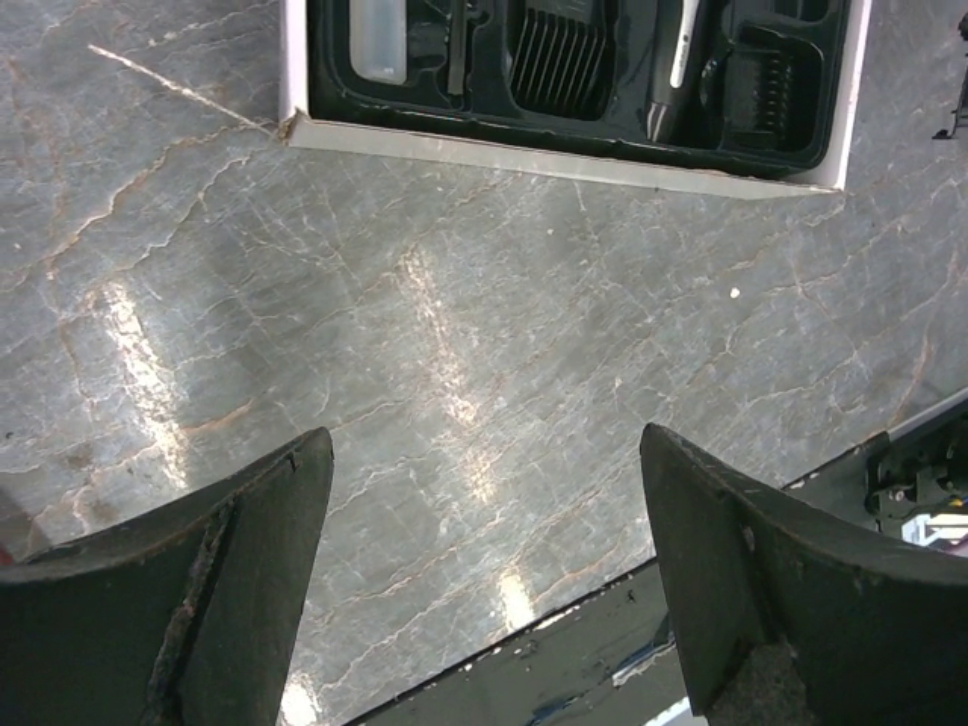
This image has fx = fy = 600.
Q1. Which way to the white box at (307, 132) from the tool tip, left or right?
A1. left

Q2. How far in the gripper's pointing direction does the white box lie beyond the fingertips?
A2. 5.0 inches

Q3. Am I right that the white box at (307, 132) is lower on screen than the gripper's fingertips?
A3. no

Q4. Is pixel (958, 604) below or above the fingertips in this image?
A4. below

